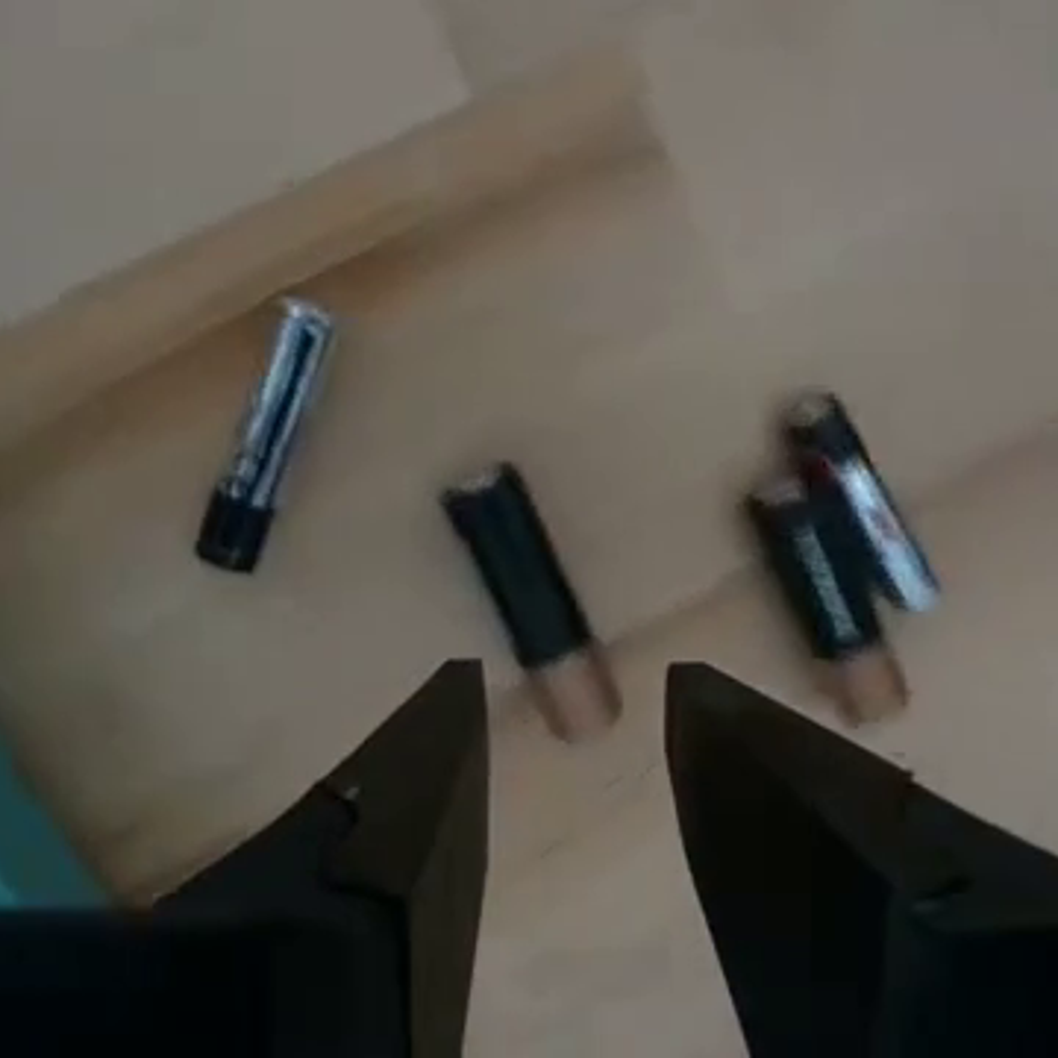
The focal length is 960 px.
Tell me the width of the black-and-copper battery at column 492, row 512 in the real world. [inches] 0.5
